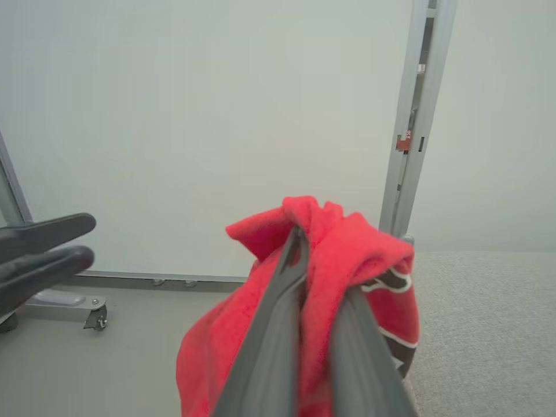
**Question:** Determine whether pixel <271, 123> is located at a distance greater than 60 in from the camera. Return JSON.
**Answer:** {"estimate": false}

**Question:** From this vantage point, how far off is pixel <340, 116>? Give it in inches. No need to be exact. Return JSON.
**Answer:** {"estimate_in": 24}

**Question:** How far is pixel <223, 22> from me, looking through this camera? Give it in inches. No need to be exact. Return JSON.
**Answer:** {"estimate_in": 22}

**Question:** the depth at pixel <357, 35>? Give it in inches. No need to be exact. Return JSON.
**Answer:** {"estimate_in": 21}

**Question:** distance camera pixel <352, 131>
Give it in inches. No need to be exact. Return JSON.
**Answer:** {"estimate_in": 24}

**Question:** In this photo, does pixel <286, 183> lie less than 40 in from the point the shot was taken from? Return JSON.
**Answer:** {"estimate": true}

